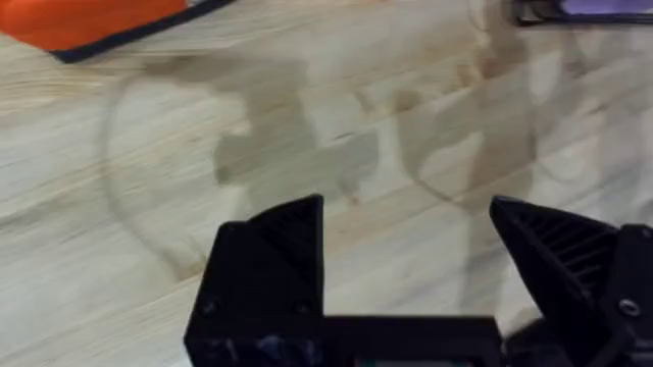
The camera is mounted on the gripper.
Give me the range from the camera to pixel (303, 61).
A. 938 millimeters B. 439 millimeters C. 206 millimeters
B. 439 millimeters

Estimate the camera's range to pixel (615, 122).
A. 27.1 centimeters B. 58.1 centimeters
B. 58.1 centimeters

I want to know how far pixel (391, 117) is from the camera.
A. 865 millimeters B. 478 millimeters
B. 478 millimeters

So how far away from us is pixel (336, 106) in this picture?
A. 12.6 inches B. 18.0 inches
B. 18.0 inches

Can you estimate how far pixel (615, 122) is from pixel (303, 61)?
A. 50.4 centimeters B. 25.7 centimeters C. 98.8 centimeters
A. 50.4 centimeters

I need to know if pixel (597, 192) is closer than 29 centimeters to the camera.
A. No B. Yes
A. No

